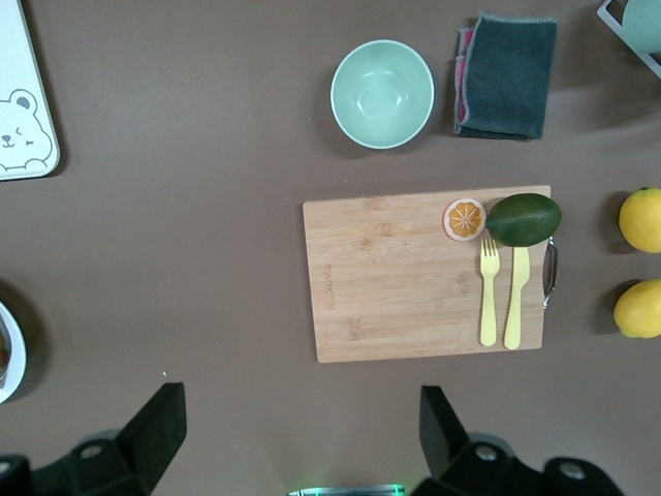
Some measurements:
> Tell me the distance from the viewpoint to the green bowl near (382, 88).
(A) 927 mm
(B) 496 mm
B
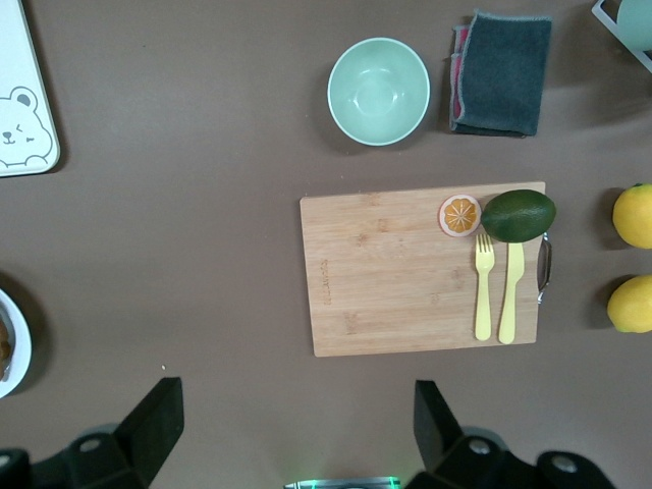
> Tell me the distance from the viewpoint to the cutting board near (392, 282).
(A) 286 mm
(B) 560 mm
B
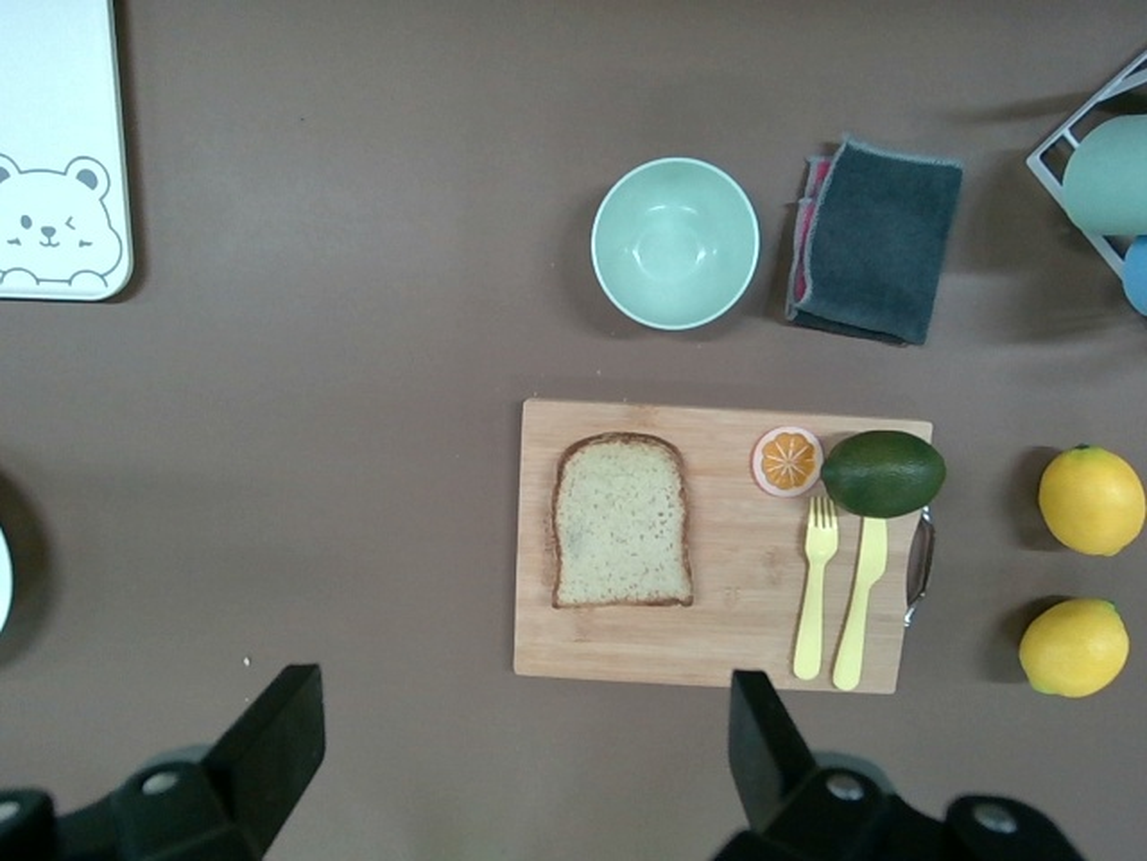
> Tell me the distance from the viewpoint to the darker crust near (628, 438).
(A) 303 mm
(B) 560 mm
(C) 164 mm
B
